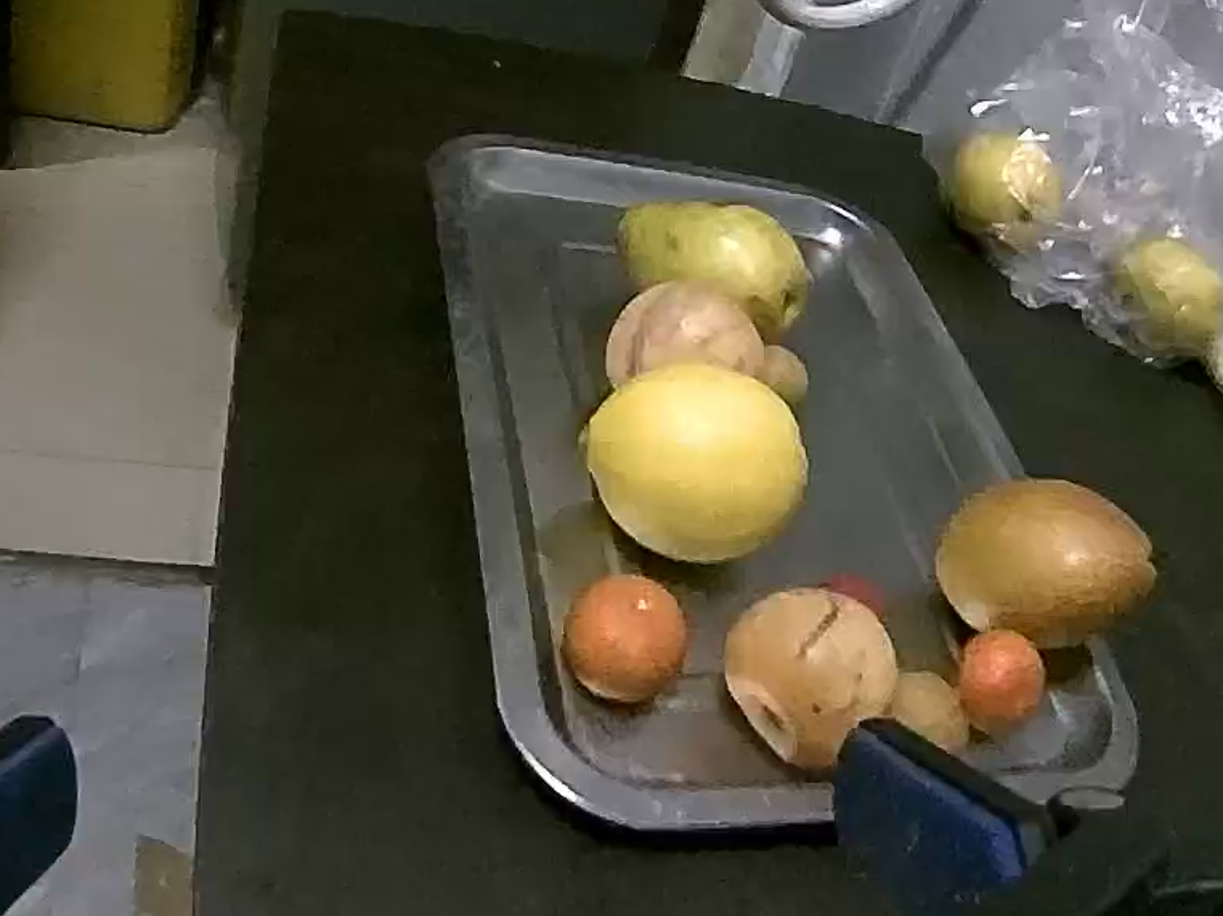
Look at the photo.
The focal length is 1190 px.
Judging by eye, the yellow-green fruit located at (690, 454) is 31.5cm from the camera.
In reality, the yellow-green fruit located at (690, 454) is 5.8cm wide.
The camera is separated from the metal tray located at (906, 433) by 41.6cm.
